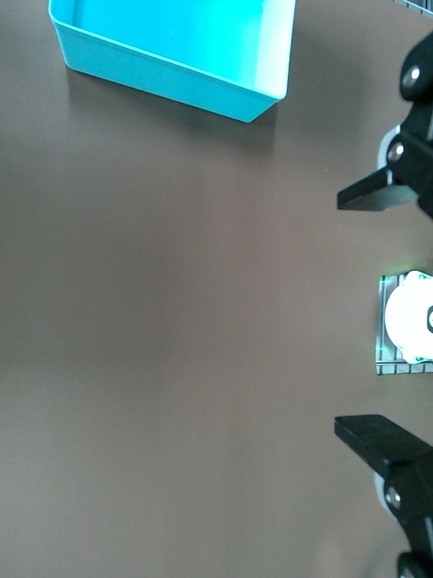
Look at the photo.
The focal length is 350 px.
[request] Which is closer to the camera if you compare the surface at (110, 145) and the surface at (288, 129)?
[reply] The surface at (110, 145).
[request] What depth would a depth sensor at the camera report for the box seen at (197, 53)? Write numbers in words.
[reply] Five hundred seventy-two millimetres.
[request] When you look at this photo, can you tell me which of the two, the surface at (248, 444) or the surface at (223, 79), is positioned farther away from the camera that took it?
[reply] The surface at (248, 444).
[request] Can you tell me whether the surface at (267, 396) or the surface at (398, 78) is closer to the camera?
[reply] The surface at (267, 396).
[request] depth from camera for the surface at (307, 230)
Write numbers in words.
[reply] Six hundred thirty-nine millimetres.
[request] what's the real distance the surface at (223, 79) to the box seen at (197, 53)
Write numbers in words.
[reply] One hundred forty-two millimetres.
